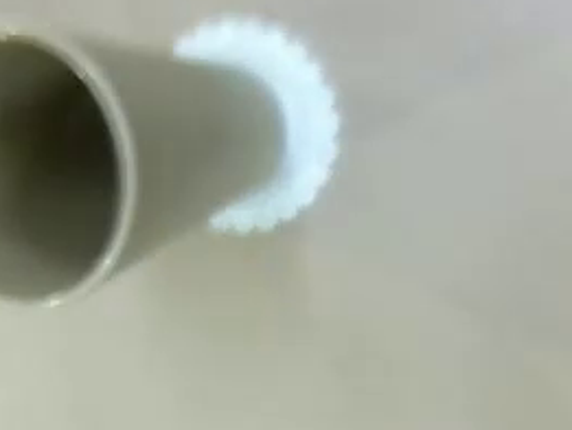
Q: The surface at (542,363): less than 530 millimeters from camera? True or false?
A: true
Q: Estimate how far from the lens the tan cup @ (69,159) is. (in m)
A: 0.310 meters
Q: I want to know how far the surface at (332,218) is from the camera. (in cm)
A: 35.8 centimeters
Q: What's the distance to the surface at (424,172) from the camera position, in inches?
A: 13.4 inches
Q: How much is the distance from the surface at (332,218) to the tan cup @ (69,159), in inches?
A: 4.7 inches
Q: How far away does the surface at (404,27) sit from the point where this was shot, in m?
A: 0.333 meters
